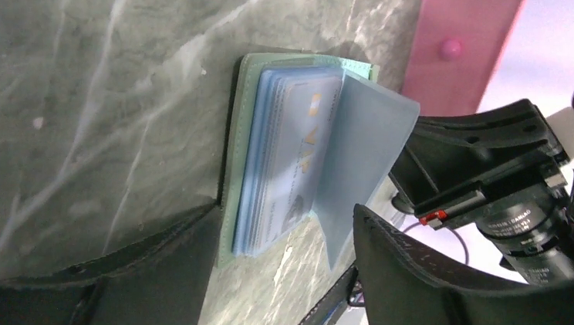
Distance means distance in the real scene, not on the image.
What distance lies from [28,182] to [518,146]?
0.802ft

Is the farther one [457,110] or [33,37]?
[457,110]

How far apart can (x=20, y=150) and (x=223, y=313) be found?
0.506ft

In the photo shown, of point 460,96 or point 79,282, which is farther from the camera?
point 460,96

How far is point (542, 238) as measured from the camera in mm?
228

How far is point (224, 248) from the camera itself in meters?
0.17

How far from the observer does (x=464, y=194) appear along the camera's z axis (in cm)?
22.4

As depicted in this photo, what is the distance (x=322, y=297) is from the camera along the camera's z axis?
16.34 inches

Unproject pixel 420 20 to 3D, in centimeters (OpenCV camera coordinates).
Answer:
(12.3, -13.0, 30.4)

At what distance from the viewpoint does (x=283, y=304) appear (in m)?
0.29

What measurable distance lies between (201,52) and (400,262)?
0.09 meters

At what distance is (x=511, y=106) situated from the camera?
23.0 cm

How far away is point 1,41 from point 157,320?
0.234 ft

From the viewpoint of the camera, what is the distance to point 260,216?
162mm

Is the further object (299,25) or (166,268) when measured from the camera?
(299,25)

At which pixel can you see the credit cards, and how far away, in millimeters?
(298, 157), 164 millimeters

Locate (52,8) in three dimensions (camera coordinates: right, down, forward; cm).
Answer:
(-5.1, -3.4, 7.4)

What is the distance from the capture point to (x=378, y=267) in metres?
0.09
